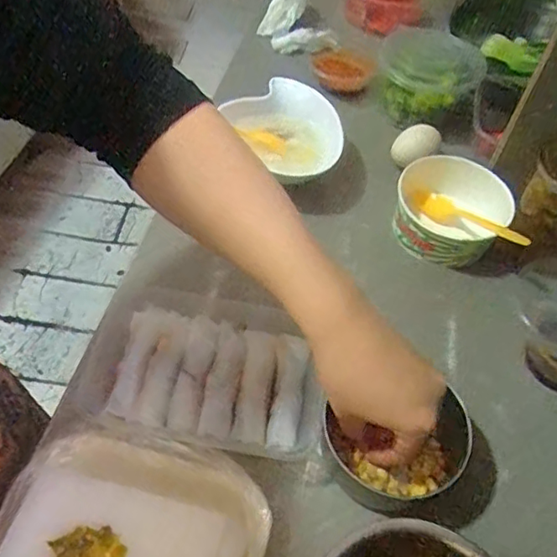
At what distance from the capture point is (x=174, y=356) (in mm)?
434

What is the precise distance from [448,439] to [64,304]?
1.267m

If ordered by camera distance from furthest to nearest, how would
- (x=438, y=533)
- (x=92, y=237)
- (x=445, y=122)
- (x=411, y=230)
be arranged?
(x=92, y=237) > (x=445, y=122) > (x=411, y=230) > (x=438, y=533)

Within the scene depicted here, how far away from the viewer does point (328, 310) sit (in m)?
0.346

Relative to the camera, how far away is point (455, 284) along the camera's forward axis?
1.695 ft

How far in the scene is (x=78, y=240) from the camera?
62.91 inches

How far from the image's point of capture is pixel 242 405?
421mm

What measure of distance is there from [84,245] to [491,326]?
1326 millimetres

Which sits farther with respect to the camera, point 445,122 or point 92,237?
point 92,237

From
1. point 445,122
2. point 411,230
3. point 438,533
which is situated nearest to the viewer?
point 438,533

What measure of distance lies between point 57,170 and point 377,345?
156.7 cm

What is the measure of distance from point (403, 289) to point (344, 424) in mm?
168

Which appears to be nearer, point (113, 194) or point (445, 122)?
point (445, 122)

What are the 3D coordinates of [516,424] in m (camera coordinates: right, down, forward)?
(0.184, 0.113, 0.445)

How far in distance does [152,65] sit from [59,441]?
0.256m

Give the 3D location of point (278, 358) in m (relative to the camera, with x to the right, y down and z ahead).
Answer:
(0.000, 0.062, 0.443)

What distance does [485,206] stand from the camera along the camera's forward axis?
52.3cm

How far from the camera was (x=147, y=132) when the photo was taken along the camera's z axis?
36.6 cm

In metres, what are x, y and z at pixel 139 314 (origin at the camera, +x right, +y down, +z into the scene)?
(-0.109, 0.029, 0.450)

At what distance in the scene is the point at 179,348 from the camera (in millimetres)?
437

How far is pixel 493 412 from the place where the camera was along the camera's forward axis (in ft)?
1.487

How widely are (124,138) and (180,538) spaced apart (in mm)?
249

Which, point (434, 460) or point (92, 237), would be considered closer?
point (434, 460)
